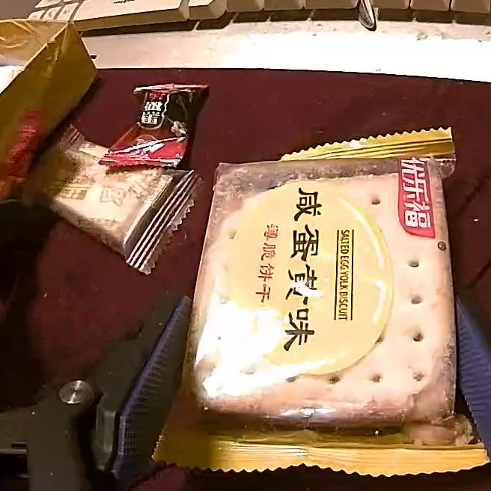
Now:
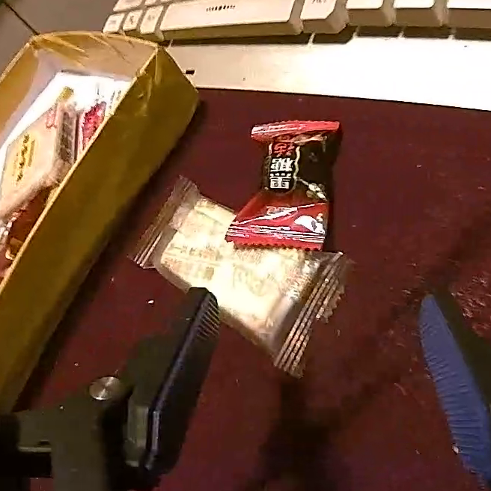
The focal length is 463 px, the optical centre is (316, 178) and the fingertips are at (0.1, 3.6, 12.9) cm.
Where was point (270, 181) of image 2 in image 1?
[142, 119]
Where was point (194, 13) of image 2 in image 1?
[103, 6]
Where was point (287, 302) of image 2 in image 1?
[143, 208]
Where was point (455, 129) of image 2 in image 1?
[302, 82]
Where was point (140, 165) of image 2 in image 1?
[40, 119]
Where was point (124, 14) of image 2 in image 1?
[44, 10]
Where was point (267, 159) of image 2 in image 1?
[142, 104]
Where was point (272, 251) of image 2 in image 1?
[136, 171]
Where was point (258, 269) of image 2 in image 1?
[122, 186]
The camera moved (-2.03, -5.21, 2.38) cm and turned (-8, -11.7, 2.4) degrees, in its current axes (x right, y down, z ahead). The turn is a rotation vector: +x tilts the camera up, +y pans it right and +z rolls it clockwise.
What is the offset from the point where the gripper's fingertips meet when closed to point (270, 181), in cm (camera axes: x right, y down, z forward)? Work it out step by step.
In image 1: (142, 119)
Lens distortion: large, but it mostly cancels out here
Corrected for the turn = (142, 119) rotated by (8, 11.7, -2.4) degrees = (237, 62)
Disparity in y = 62 - 181 = -119 px
Pixels from centre = 62 - 178 = -116 px
Depth = (focal length × move down - pixels from centre × move ahead) / disparity = (463 × (-5.21) - (-116) × 2.38) / (-119) = (-2412.23 - (-276.08)) / (-119) = -2136.15 / (-119) = 18.0 cm
Right of the camera = (x - centre x) × depth / focal length = (270 - 316) × 18.0 / 463 = -1.8 cm
Down from the camera = (y - centre y) × depth / focal length = (181 - 178) × 18.0 / 463 = 0.1 cm
From the fingertips = (right, down, depth) - fingertips = (-1.8, 0.1, 18.0) - (0.1, 3.6, 12.9) = (-1.9, -3.5, 5.1) cm
Between the fingers? no
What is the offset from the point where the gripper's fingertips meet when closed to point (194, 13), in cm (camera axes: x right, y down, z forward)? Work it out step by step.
In image 1: (103, 6)
Lens distortion: too large to triangulate
Depth by eye ≈ 25.1 cm
Right of the camera ≈ -7.1 cm
Down from the camera ≈ -9.7 cm
From the fingertips = (right, down, depth) - fingertips = (-7.1, -9.7, 25.1) - (0.1, 3.6, 12.9) = (-7.2, -13.3, 12.2) cm
Between the fingers? no
